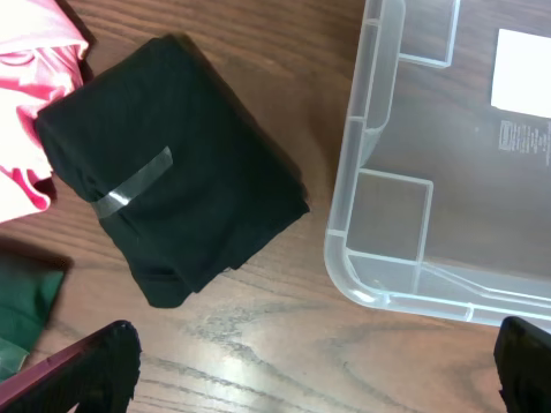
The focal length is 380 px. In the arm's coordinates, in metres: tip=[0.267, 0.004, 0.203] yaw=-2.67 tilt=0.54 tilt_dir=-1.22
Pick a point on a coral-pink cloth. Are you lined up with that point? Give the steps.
Coral-pink cloth: at (13, 45)
Going straight down, the gripper lands at: (289, 268)
Error right in the picture ~ -0.203 m
Error up in the picture ~ 0.163 m
Picture right, in the arm's axes = (cos(yaw), sin(yaw)) = (cos(-2.67), sin(-2.67)) = (-0.891, -0.454)
Picture up, in the arm's axes = (-sin(yaw), cos(yaw)) = (0.454, -0.891)
Move = error right * picture right + error up * picture up = -0.203 * (-0.891, -0.454) + 0.163 * (0.454, -0.891) = (0.255, -0.053) m
New position = tip + move = (0.267, 0.004) + (0.255, -0.053) = (0.522, -0.049) m
Length of the move = sqrt(0.255**2 + (-0.053)**2) = 0.260 m
Lined up (within 0.02 m)? 0.260 >= 0.02, so no
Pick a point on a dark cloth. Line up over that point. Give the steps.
Dark cloth: at (223, 201)
Going straight down, the gripper lands at: (289, 268)
Error right in the picture ~ -0.049 m
Error up in the picture ~ 0.052 m
Picture right, in the arm's axes = (cos(yaw), sin(yaw)) = (cos(-2.67), sin(-2.67)) = (-0.891, -0.454)
Picture up, in the arm's axes = (-sin(yaw), cos(yaw)) = (0.454, -0.891)
Move = error right * picture right + error up * picture up = -0.049 * (-0.891, -0.454) + 0.052 * (0.454, -0.891) = (0.067, -0.024) m
New position = tip + move = (0.267, 0.004) + (0.067, -0.024) = (0.334, -0.020) m
Length of the move = sqrt(0.067**2 + (-0.024)**2) = 0.071 m
Already lined up (within 0.02 m)? 0.071 >= 0.02, so no
